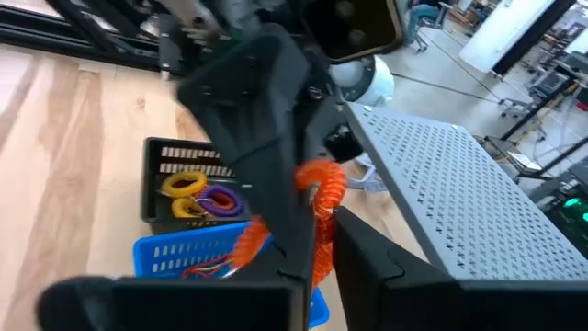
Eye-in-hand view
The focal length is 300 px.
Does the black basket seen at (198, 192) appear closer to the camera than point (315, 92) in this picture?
nope

